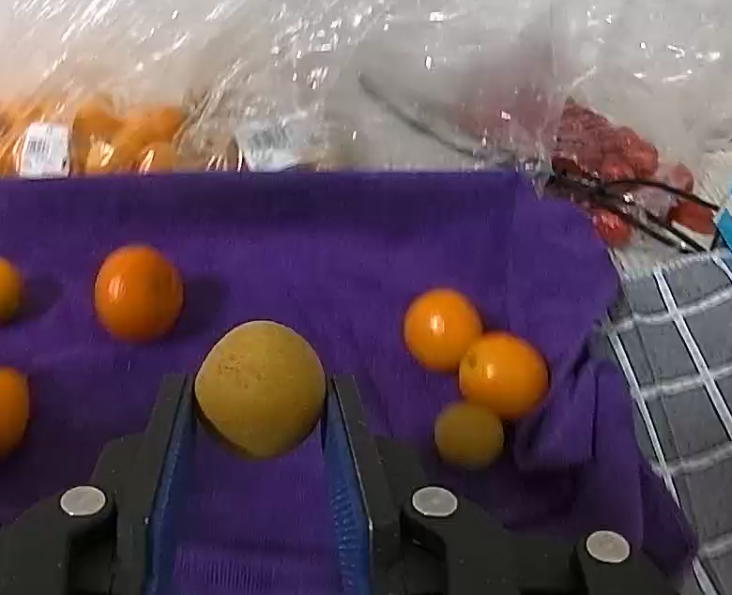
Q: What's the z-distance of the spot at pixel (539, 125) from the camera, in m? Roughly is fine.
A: 0.29 m
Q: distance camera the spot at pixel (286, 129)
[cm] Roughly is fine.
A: 31 cm
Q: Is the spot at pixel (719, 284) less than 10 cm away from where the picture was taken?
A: no
